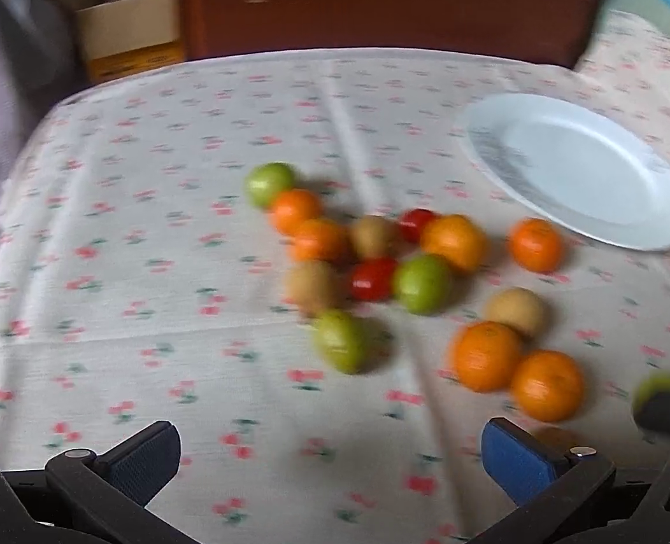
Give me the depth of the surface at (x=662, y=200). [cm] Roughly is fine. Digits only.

32

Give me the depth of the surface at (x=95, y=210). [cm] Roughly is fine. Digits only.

28

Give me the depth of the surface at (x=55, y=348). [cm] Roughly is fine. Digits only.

21

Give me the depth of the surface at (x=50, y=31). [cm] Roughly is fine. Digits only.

44

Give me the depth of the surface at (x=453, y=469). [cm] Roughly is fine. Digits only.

18

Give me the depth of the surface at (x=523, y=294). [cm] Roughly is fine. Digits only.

22

